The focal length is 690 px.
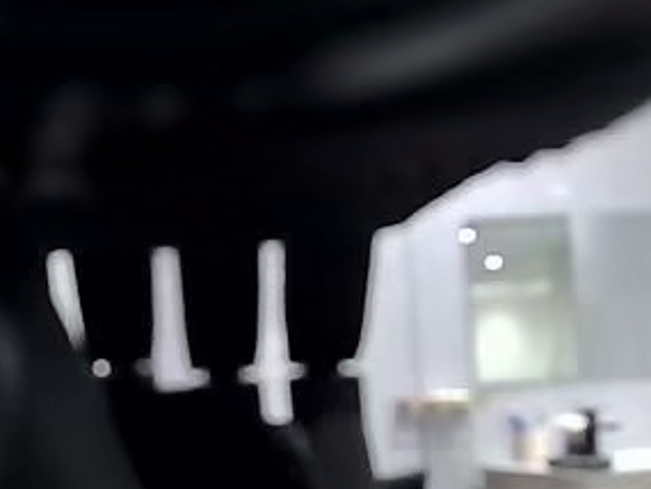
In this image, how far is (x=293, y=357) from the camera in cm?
11.7

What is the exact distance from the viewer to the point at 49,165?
0.195 ft

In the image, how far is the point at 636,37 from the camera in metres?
0.064

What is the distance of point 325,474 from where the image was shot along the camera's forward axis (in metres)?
0.099

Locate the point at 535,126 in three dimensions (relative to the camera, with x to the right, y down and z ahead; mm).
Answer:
(19, -10, 70)

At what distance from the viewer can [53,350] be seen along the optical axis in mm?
60

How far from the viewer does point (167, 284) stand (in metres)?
0.110

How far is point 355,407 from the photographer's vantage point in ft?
0.378

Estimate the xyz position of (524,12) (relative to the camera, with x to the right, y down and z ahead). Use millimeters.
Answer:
(15, -17, 60)

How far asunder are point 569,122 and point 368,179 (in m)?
0.018

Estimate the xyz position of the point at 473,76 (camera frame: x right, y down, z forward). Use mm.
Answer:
(12, -13, 62)

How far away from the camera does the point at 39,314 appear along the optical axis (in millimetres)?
59

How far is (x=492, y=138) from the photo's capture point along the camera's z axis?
6.9 centimetres
